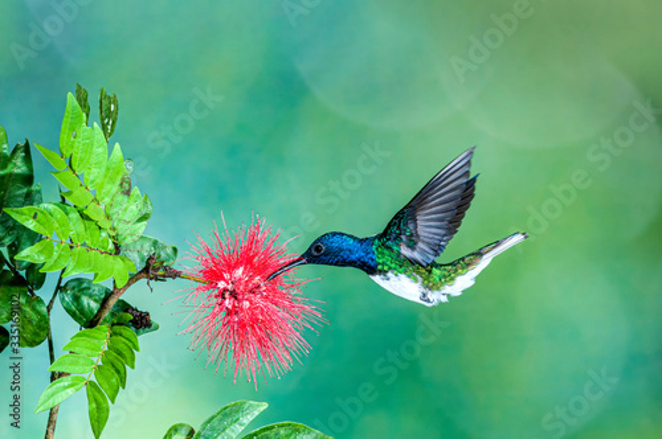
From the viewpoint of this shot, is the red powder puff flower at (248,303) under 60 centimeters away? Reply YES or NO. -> YES
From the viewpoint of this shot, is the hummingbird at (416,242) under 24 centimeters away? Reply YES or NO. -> NO
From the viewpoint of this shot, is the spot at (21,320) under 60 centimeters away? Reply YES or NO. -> YES
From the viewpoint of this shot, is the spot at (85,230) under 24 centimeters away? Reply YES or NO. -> NO
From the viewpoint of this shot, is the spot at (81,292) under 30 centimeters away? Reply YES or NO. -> NO
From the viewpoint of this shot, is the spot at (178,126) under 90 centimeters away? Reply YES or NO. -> YES
